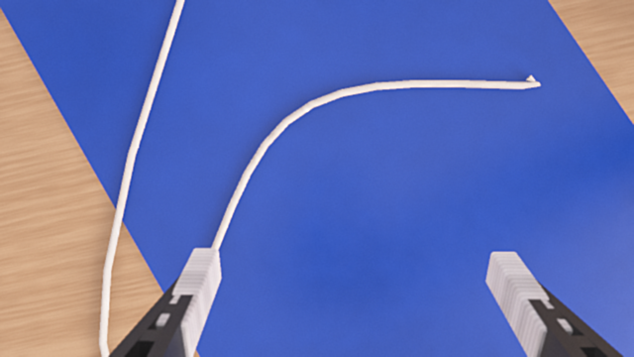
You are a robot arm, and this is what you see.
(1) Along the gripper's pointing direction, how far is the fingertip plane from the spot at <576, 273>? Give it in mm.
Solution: 95 mm
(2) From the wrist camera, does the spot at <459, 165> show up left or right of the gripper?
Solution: Right
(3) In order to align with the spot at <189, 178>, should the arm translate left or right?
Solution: Left
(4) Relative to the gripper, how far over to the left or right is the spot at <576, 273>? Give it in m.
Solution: Right by 0.130 m
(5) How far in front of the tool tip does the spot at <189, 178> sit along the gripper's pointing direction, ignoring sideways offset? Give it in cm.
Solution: 12.3 cm
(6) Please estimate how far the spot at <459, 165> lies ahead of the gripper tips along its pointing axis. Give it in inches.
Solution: 4.9 in
